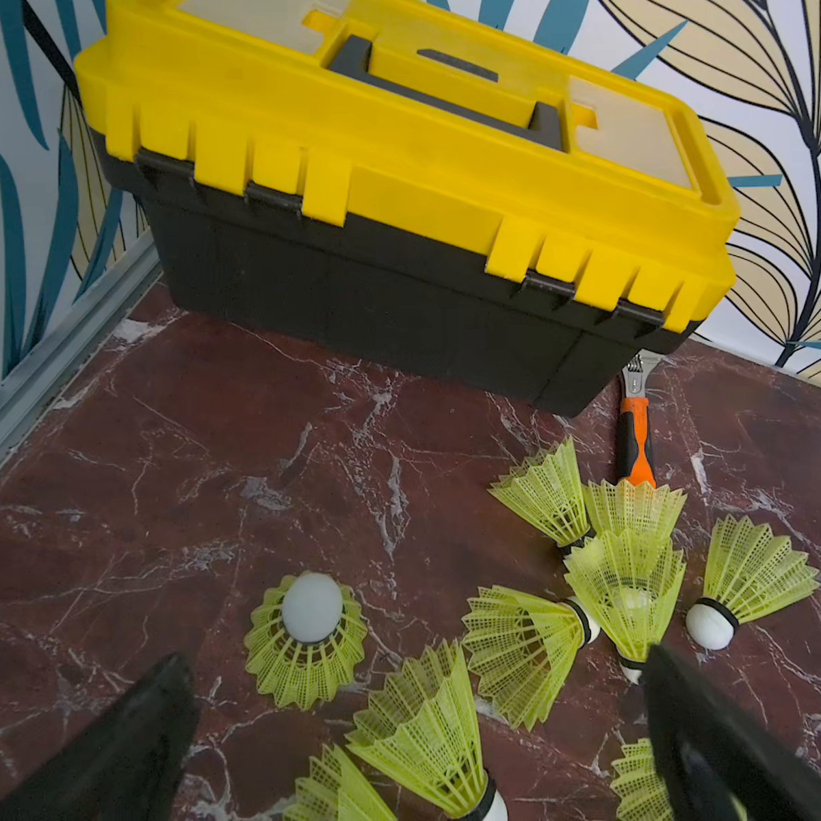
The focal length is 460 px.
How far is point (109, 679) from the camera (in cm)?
22.2
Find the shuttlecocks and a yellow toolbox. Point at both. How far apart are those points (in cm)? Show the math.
Shuttlecocks: at (308, 641), depth ~ 19.5 cm
Yellow toolbox: at (404, 179), depth ~ 22.9 cm
Gap across the image ~ 20.3 cm
Depth gap = 22.9 - 19.5 = 3.4 cm
Total distance = sqrt(gap across the image**2 + depth gap**2) = sqrt(20.3**2 + 3.4**2) = 20.6 cm
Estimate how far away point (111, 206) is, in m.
0.396
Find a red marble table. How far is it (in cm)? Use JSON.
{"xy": [188, 463], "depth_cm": 28.7}
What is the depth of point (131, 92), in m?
0.217
